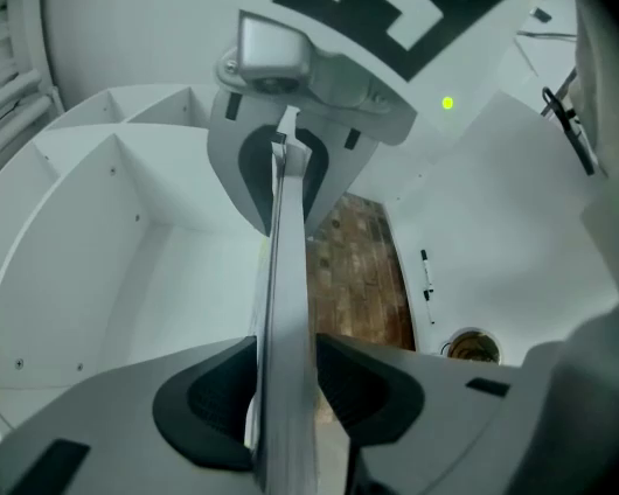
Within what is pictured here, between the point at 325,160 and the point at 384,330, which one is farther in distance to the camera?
the point at 384,330

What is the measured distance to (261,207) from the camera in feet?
0.400

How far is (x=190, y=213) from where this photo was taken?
326mm

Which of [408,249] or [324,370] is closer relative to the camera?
[324,370]

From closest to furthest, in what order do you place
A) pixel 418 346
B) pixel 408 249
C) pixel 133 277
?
1. pixel 133 277
2. pixel 418 346
3. pixel 408 249

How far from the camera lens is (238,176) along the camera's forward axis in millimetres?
101

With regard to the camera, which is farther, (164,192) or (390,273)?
(390,273)

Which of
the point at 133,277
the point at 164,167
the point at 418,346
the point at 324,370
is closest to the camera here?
the point at 324,370

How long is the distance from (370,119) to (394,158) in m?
0.583

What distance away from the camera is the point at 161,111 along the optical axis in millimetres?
246

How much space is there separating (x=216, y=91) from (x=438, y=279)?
827 millimetres

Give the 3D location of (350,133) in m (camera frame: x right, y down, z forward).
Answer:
(0.023, -0.060, 0.085)

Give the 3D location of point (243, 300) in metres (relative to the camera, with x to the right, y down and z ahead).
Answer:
(-0.135, 0.111, 0.340)

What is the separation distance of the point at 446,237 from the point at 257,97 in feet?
2.021

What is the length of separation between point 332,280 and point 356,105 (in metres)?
0.475

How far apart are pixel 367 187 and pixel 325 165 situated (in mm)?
614

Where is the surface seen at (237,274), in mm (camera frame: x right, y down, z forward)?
(-155, 60, 360)

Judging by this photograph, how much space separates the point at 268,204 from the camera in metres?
0.125

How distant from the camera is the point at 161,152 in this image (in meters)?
0.206

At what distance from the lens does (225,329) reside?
0.299 m

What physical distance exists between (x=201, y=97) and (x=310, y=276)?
1.916ft

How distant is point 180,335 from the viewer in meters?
0.257

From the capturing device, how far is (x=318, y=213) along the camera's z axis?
125mm
